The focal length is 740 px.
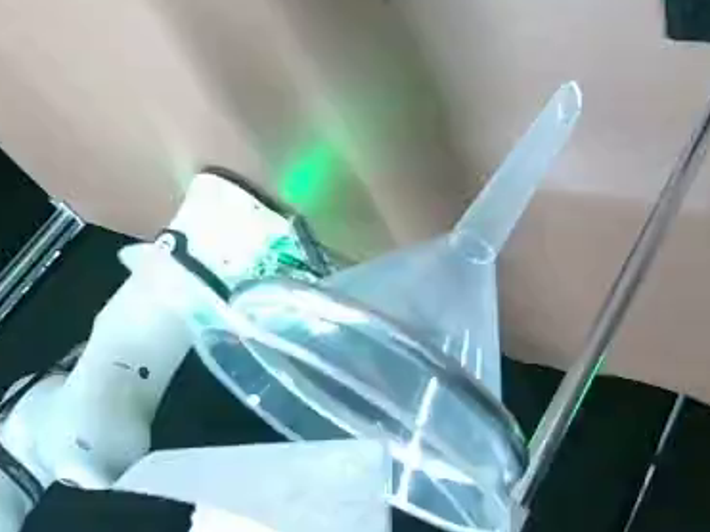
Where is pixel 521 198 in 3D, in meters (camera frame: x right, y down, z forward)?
(0.051, -0.020, 0.224)

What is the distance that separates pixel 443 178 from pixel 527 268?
0.430 feet

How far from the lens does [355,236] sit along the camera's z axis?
0.90 meters

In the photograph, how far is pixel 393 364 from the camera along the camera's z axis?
15.7cm

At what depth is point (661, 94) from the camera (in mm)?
474

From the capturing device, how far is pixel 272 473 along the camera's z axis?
154 mm

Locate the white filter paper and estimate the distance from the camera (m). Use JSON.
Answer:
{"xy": [289, 508], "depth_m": 0.144}

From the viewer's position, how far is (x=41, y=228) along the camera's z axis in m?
1.51

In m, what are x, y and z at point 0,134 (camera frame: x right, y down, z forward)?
(-0.600, -0.220, 1.354)

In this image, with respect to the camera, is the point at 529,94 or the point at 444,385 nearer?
the point at 444,385

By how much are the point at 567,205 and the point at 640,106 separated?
141 mm

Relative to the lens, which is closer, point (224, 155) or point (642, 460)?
point (642, 460)

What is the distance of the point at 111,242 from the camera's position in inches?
57.28

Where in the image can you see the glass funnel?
(393, 347)

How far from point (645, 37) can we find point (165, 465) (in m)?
0.41

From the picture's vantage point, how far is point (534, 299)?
30.59 inches

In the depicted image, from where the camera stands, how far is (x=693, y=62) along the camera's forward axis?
441 mm

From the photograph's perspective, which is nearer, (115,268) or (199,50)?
(199,50)

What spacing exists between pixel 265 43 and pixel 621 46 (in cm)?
33.6
